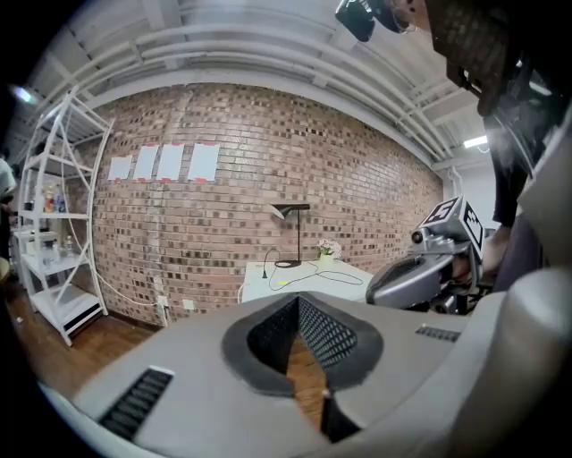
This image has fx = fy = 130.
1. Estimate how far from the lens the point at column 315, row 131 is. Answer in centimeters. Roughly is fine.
111 cm
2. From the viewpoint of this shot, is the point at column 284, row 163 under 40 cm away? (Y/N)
N
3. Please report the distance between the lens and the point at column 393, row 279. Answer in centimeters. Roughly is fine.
12 cm
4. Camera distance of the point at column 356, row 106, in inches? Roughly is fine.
50 in
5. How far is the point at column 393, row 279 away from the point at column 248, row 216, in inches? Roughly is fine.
38 in
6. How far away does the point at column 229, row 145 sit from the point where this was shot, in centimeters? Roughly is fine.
89 cm
